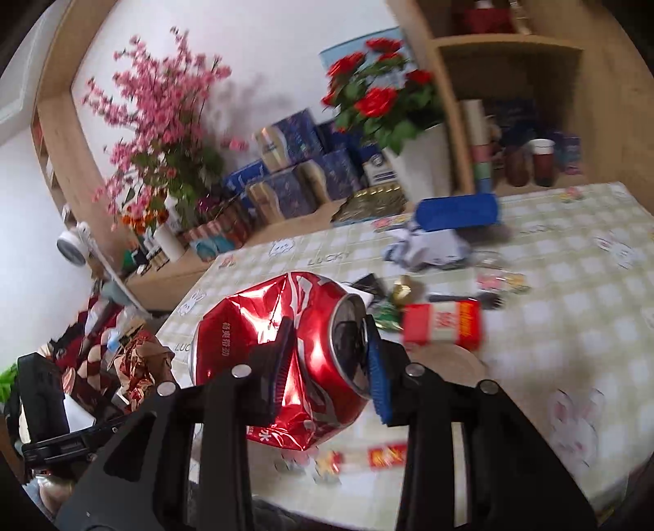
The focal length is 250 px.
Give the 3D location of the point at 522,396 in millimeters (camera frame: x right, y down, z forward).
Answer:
(188, 129, 160)

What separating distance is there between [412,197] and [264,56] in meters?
0.770

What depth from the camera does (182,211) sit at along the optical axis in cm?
105.7

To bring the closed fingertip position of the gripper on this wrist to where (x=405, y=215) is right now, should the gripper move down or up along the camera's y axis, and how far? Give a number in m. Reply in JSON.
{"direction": "up", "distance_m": 0.138}

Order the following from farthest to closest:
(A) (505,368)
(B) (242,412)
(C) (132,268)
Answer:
(C) (132,268) > (A) (505,368) > (B) (242,412)

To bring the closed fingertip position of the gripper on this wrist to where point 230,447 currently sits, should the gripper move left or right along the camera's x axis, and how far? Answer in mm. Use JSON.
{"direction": "left", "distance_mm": 24}

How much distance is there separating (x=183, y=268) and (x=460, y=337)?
43.78 inches

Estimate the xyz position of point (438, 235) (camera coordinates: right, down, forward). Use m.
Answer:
(0.147, -0.035, 0.309)

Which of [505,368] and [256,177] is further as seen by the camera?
[256,177]

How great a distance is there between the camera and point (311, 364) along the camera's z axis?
9.5cm

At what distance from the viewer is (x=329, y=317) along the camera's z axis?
9.9 cm

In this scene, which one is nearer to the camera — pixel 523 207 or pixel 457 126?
pixel 523 207

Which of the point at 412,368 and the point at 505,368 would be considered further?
the point at 505,368

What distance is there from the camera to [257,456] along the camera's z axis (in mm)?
215

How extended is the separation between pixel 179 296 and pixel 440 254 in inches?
48.25

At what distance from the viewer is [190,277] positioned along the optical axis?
967 mm

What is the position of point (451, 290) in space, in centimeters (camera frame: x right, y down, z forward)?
(16.9, 3.8, 31.3)

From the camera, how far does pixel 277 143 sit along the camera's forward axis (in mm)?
744

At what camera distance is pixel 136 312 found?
3.721ft

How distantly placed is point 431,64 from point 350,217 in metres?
0.454

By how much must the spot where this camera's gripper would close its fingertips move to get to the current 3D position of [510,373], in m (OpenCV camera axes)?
(0.185, 0.077, 0.057)

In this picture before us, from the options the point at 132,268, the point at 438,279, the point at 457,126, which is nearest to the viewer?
the point at 438,279

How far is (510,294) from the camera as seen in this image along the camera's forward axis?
0.852ft

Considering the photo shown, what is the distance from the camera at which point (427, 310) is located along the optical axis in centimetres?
27.5

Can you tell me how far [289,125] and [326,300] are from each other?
2.451ft

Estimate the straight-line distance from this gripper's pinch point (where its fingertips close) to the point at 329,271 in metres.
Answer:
0.337

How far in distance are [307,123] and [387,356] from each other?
0.758 m
